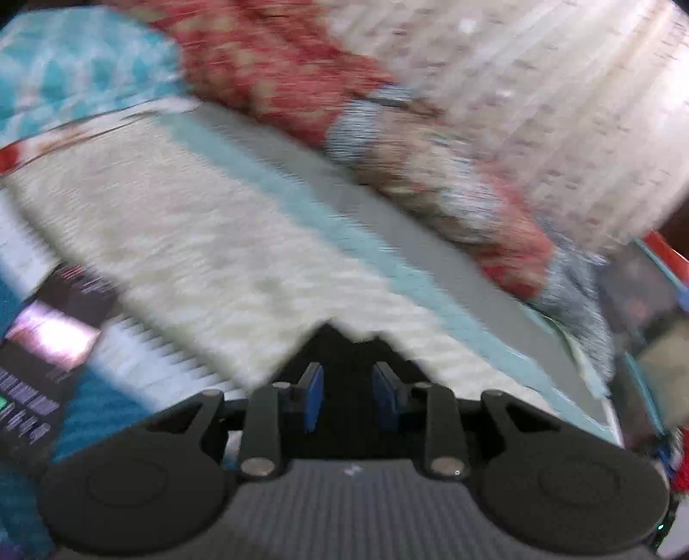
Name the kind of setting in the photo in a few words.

Indoors, with fabrics and bedding

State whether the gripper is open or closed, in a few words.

The gripper is open

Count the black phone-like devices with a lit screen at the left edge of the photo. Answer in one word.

One

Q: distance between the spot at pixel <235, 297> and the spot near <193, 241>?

approx. 2.8 inches

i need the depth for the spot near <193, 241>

approx. 10.3 inches

